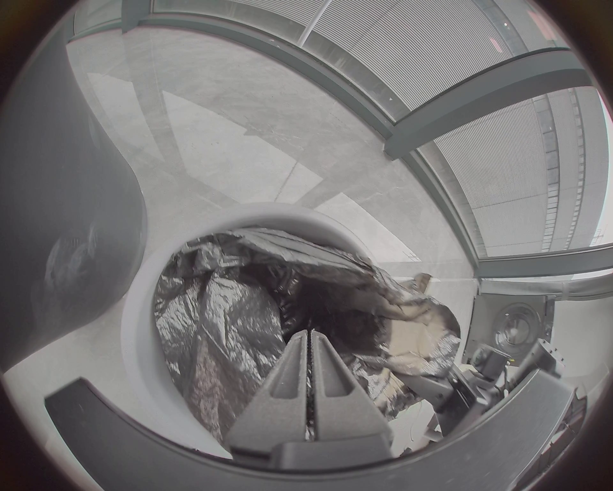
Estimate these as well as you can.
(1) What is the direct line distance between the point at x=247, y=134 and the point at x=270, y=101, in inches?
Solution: Somewhere around 6.1in.
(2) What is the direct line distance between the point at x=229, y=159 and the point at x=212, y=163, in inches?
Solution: Somewhere around 1.5in.
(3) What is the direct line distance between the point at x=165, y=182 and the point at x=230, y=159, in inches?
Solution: Somewhere around 5.9in.
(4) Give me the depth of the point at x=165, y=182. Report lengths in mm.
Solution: Estimated at 260mm.
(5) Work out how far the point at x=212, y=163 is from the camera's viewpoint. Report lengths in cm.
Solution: The point at x=212, y=163 sits about 30.6cm away.
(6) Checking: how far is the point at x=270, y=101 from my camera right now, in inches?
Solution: I'd estimate 14.9in.
